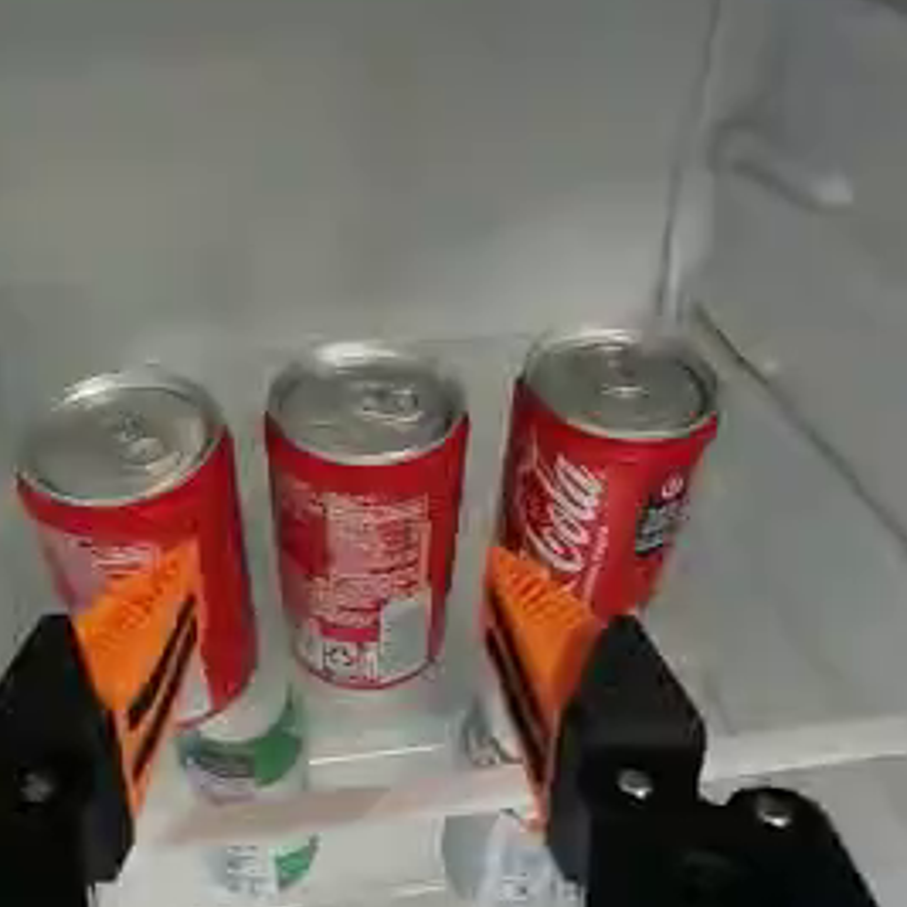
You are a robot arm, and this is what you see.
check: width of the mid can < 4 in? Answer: Yes.
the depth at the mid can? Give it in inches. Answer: 8.7 in.
